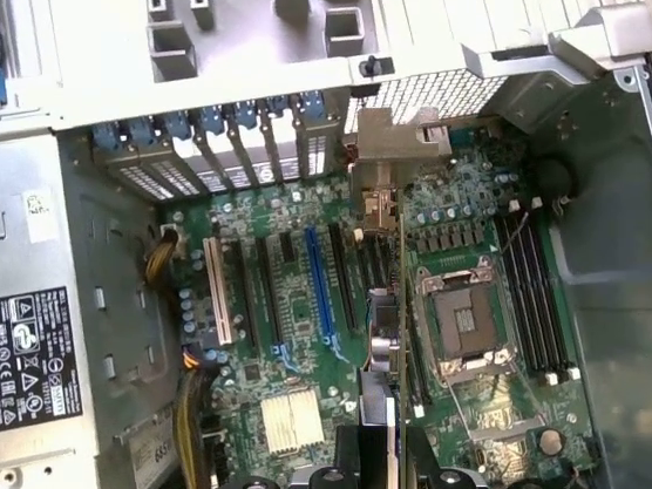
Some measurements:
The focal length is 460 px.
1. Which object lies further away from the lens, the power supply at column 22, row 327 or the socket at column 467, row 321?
The socket
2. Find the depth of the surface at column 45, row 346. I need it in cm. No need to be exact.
Approx. 23 centimetres
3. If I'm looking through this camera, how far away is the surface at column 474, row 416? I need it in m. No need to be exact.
Approx. 0.37 metres
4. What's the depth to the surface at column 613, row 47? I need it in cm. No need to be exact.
Approx. 26 centimetres
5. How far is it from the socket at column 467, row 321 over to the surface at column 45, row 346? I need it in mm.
Approx. 301 millimetres
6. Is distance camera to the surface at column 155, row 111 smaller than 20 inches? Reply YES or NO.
YES
